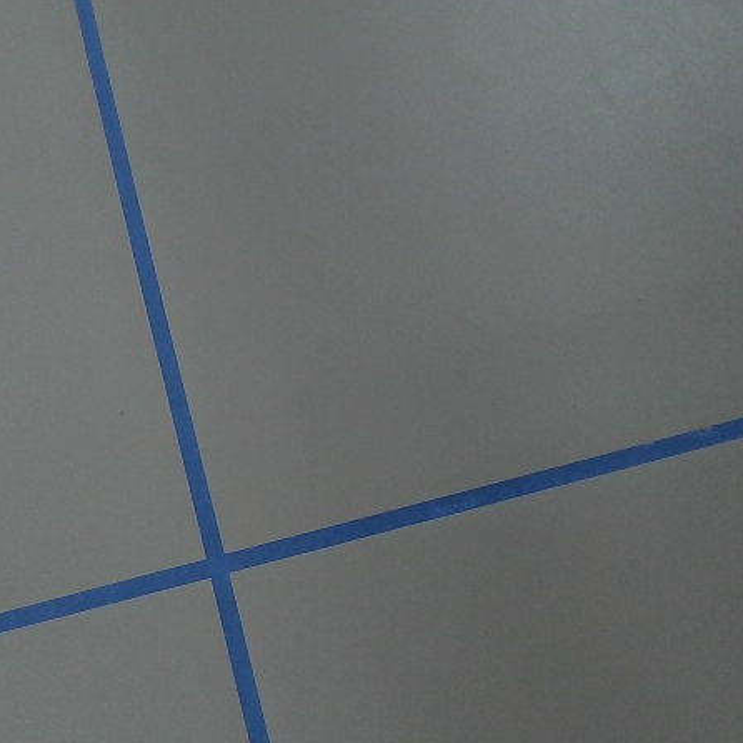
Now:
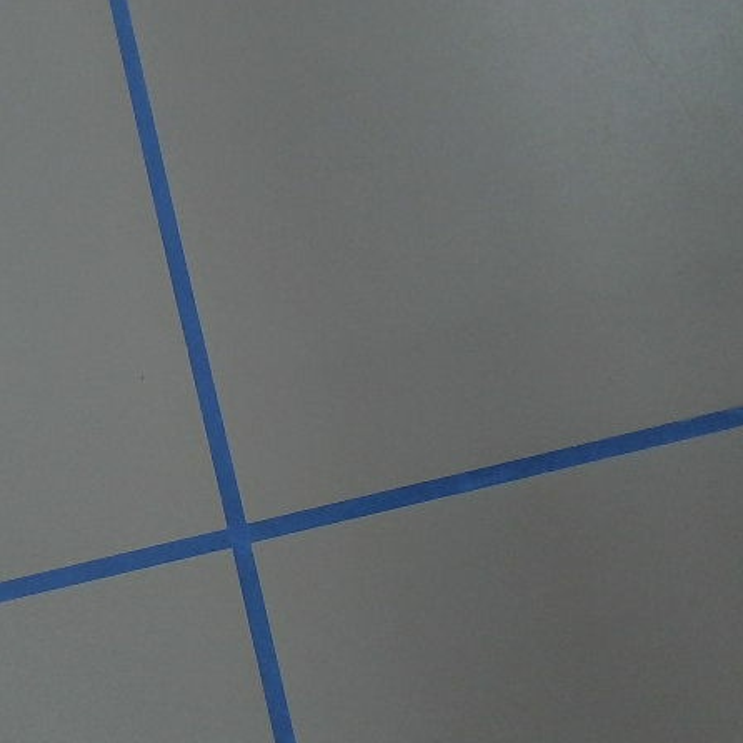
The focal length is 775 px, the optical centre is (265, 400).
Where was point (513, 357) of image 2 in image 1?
[481, 385]
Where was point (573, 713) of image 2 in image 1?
[547, 734]
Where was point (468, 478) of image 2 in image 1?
[440, 505]
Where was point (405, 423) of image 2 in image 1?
[377, 453]
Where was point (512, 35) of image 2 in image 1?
[473, 75]
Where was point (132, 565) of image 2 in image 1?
[114, 597]
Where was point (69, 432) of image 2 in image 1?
[50, 467]
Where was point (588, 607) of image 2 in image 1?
[559, 629]
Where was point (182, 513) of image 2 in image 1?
[162, 545]
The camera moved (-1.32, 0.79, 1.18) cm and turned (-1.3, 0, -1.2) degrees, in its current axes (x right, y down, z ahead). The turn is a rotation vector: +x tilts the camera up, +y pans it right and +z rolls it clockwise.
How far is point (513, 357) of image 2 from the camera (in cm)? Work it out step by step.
Same point in image 1: (481, 385)
Lens distortion: small
Corrected for the turn = (481, 385) rotated by (1.3, 0, 1.2) degrees = (482, 372)
Parallax in x = 482 - 513 = -31 px
Pixels from centre = 482 - 265 = 217 px
Depth = (focal length · move right - pixels from centre · move ahead) / parallax = (775 · (-1.32) - 217 · 1.18) / (-31) = (-1023 - 256.06) / (-31) = -1279.06 / (-31) = 41.3 cm
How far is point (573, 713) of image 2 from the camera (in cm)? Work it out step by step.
Same point in image 1: (547, 734)
Lens distortion: small
Corrected for the turn = (547, 734) rotated by (1.3, 0, 1.2) degrees = (538, 719)
Parallax in x = 538 - 573 = -35 px
Pixels from centre = 538 - 265 = 273 px
Depth = (focal length · move right - pixels from centre · move ahead) / parallax = (775 · (-1.32) - 273 · 1.18) / (-35) = (-1023 - 322.14) / (-35) = -1345.14 / (-35) = 38.4 cm
